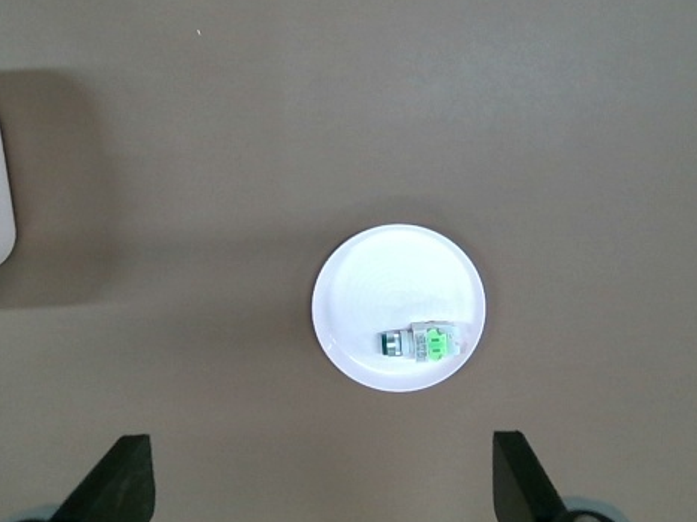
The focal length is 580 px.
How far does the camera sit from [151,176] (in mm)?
620

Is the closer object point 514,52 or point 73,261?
point 514,52

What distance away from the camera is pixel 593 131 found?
0.585 m

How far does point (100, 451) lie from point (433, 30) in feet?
1.974

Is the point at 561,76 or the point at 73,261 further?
the point at 73,261

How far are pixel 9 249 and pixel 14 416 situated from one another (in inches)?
8.03

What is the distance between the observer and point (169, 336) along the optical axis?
65.5 cm

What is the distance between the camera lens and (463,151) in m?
0.596

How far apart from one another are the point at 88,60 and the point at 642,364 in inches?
26.75

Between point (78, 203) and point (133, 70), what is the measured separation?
0.512ft

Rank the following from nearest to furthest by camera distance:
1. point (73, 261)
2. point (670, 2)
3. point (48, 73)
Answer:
point (670, 2)
point (48, 73)
point (73, 261)

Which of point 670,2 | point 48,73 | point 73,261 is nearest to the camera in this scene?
point 670,2

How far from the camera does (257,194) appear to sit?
61.8cm

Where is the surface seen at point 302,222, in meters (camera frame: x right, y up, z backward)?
(-0.049, 0.041, -0.621)

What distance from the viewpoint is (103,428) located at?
2.239 feet

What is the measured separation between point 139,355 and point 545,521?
0.614 m

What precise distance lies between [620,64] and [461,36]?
0.164 metres

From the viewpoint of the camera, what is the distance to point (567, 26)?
56.5 cm

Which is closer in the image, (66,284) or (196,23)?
(196,23)

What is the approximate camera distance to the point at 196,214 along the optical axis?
0.626m

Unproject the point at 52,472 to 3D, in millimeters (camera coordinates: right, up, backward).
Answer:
(-349, -249, -697)

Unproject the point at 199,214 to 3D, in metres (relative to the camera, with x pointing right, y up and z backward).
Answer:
(-0.161, 0.051, -0.625)

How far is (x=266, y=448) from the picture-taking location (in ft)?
2.218
